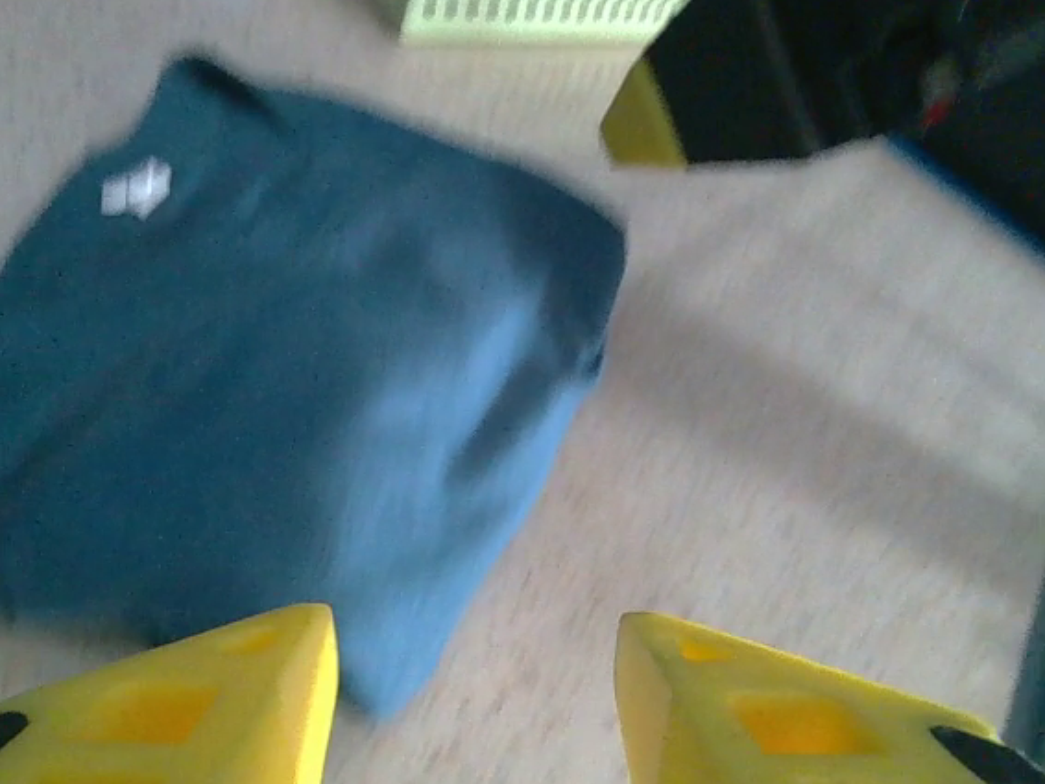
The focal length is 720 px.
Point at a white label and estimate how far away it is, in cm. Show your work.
Position in the image: (135, 189)
Opposite edges: (104, 182), (167, 191)
Span in the image = sqrt((167 - 104)**2 + (191 - 182)**2) = 64 px
Physical span ~ 1.8 cm
Depth = focal length * physical span / span in the image = 720 * 1.8 / 64 = 20.2 cm
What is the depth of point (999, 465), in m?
0.36
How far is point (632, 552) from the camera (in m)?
0.26
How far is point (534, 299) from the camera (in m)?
0.25
